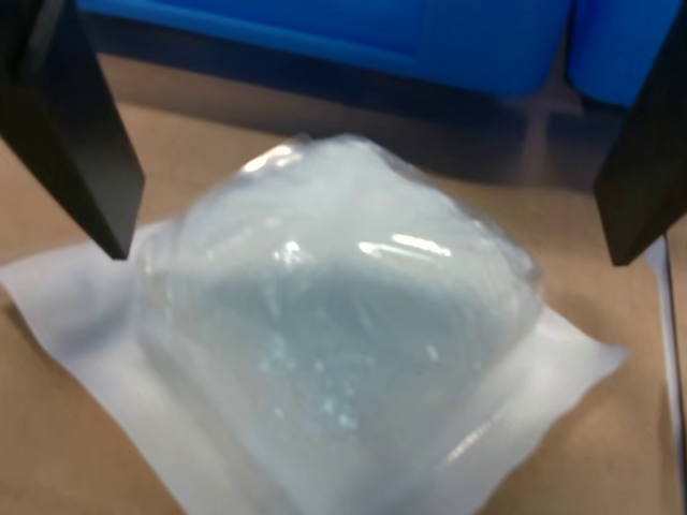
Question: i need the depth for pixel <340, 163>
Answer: It's about 11.2cm away.

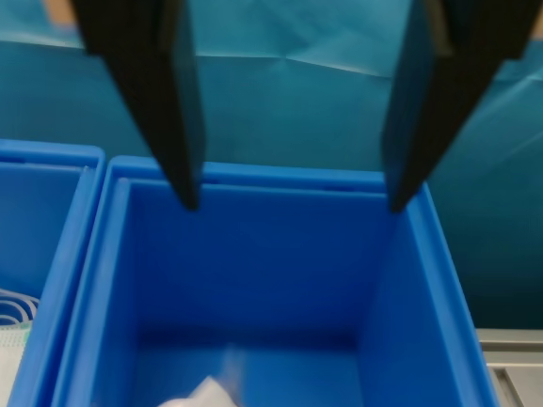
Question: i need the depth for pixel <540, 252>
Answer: It's about 54.5cm away.

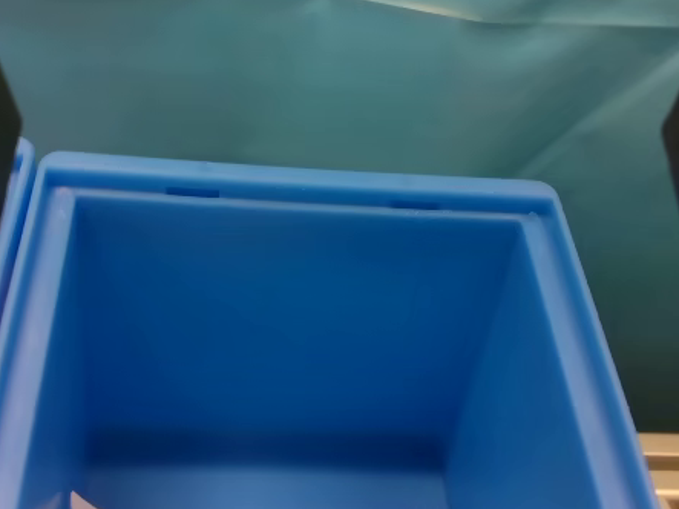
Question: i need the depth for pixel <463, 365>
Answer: It's about 32.9cm away.

